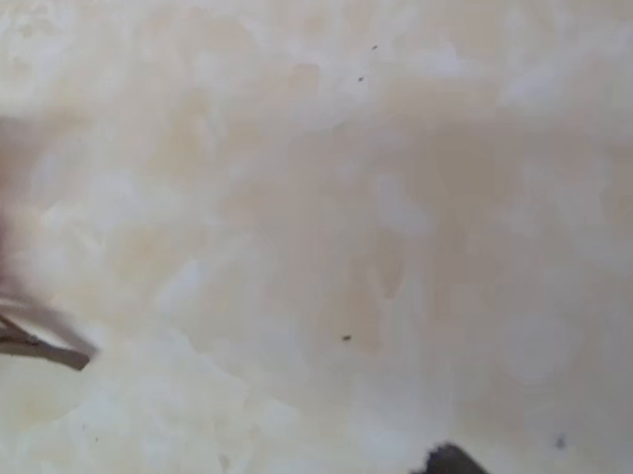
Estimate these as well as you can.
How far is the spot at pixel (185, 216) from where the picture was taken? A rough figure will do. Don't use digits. Twenty-five centimetres
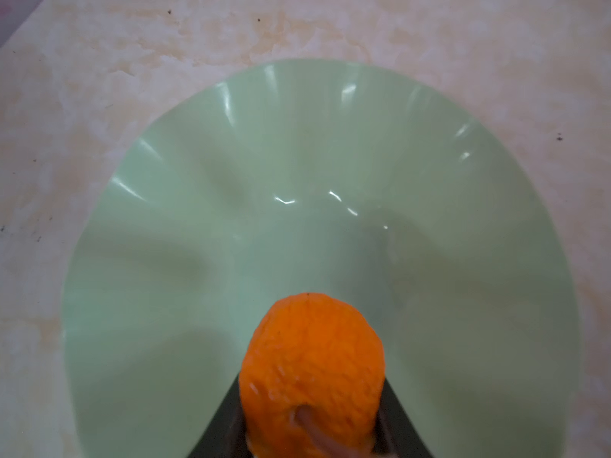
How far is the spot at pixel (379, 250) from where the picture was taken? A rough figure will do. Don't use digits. Seventeen centimetres
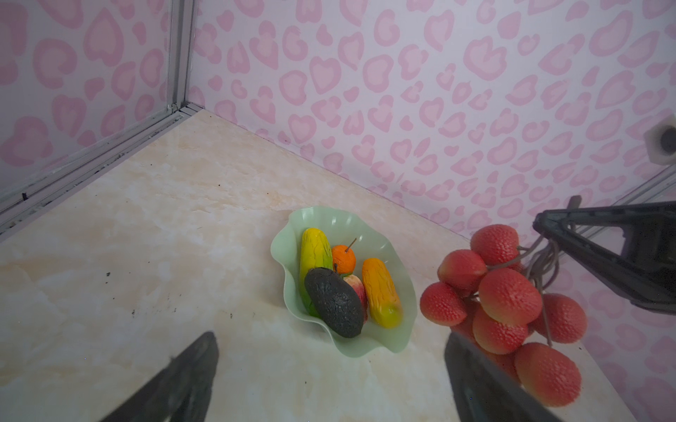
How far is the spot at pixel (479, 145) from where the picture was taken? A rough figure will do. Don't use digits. Sixty-two centimetres
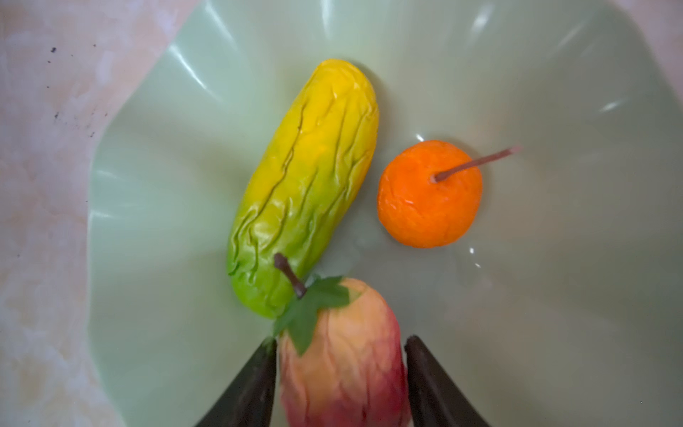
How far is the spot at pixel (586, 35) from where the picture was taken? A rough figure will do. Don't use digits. Eight centimetres
